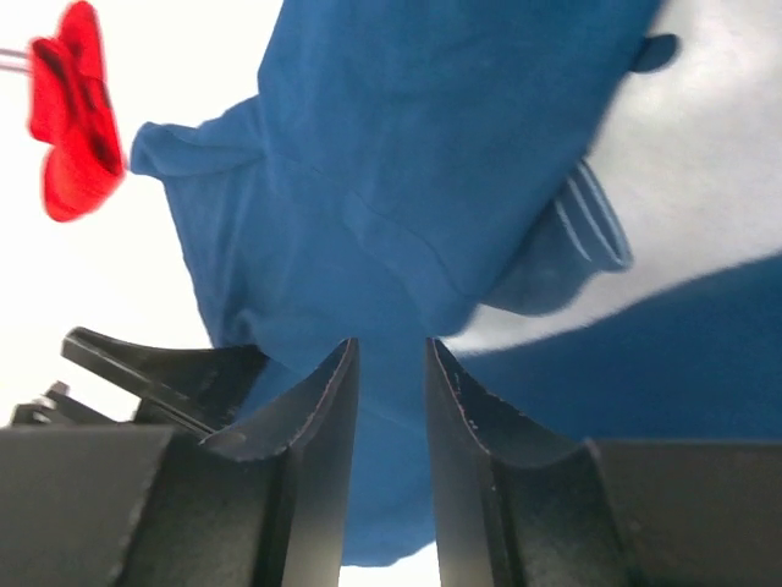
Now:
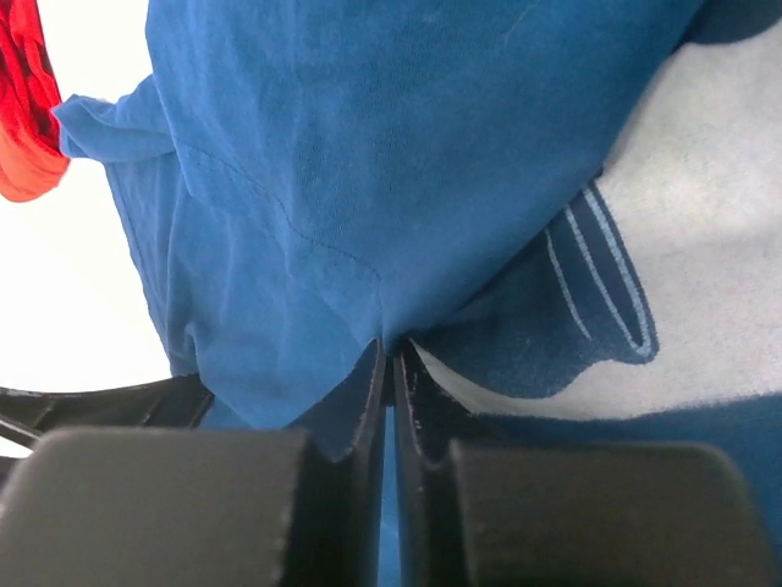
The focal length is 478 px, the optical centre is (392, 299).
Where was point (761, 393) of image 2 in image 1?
[691, 275]
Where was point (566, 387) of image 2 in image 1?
[576, 297]
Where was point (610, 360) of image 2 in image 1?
[603, 273]
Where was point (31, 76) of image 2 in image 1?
[93, 110]
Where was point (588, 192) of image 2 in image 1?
[581, 166]
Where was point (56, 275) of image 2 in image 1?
[89, 290]
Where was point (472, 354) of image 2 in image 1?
[502, 286]
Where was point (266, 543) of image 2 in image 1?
on the gripper
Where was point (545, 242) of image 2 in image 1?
[554, 203]
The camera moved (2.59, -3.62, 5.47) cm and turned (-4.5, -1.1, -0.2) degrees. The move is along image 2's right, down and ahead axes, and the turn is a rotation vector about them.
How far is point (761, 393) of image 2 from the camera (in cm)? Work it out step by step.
Match in image 1: (691, 275)
Lens distortion: small
Without the rotation = (691, 275) rotated by (4.5, 1.1, 0.2) degrees = (706, 238)
Shift in y = 238 − 393 = -155 px
Pixels from centre = 238 − 299 = -61 px
Depth = (focal length × move down − pixels from centre × move ahead) ÷ shift = (478 × (-3.62) − (-61) × 5.47) ÷ (-155) = (-1730.36 − (-333.67)) ÷ (-155) = -1396.69 ÷ (-155) = 9.0 cm
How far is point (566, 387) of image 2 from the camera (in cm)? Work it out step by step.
Match in image 1: (576, 297)
Lens distortion: small
Without the rotation = (576, 297) rotated by (4.5, 1.1, 0.2) degrees = (587, 260)
Shift in y = 260 − 387 = -127 px
Pixels from centre = 260 − 299 = -39 px
Depth = (focal length × move down − pixels from centre × move ahead) ÷ shift = (478 × (-3.62) − (-39) × 5.47) ÷ (-127) = (-1730.36 − (-213.33)) ÷ (-127) = -1517.03 ÷ (-127) = 11.9 cm
